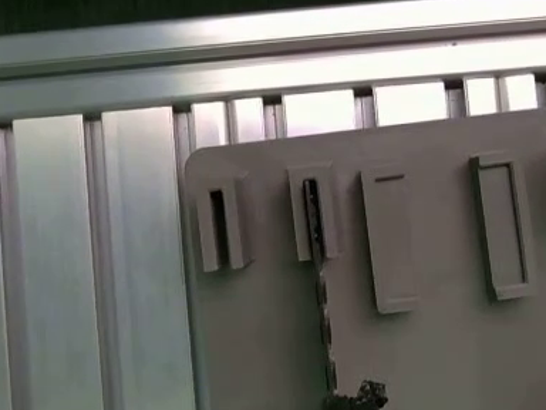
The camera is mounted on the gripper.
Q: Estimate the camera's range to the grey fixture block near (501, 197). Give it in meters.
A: 0.228 m
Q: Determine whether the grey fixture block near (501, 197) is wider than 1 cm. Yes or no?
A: yes
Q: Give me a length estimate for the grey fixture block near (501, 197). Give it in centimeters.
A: 5.8 cm
